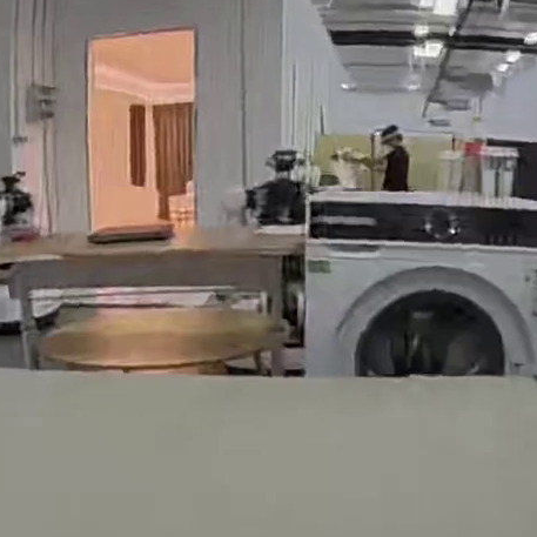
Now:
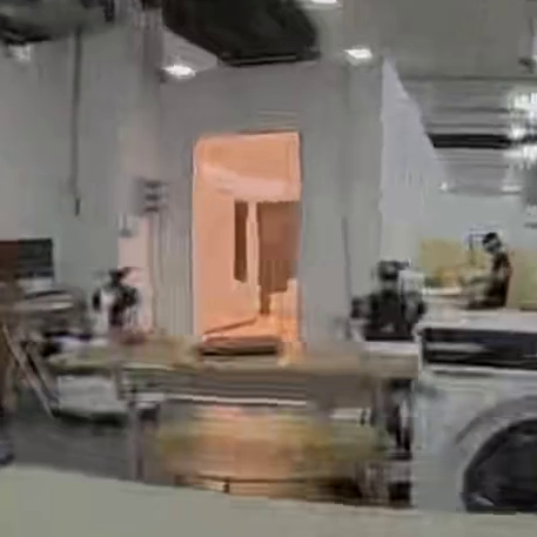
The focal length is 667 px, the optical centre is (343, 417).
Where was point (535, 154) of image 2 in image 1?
[438, 52]
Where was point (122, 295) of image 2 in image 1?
[15, 201]
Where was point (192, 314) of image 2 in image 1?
[87, 217]
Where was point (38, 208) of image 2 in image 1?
out of view
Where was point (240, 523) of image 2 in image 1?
[129, 397]
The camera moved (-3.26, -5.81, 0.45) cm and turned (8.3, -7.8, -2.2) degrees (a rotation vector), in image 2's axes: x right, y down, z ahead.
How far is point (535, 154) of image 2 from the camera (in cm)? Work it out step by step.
Match in image 1: (438, 52)
Lens distortion: too large to triangulate
Estimated depth: about 780.2 cm
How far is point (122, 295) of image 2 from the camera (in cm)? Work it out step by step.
Match in image 1: (15, 201)
Lens distortion: too large to triangulate
Estimated depth: about 391.0 cm
